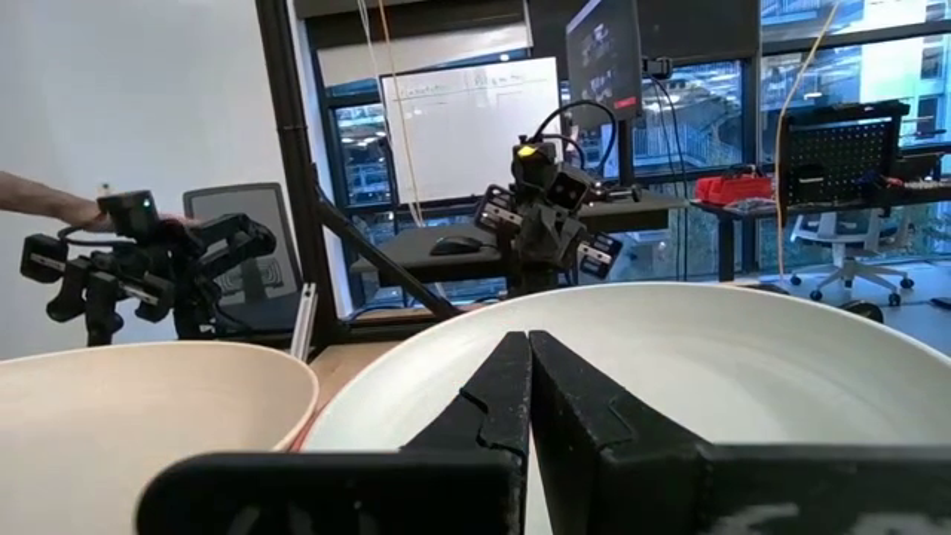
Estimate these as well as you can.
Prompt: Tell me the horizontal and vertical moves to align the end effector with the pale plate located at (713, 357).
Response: 8.2 cm to the right / 4.7 cm down.

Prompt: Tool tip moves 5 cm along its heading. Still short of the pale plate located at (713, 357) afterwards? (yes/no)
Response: Yes.

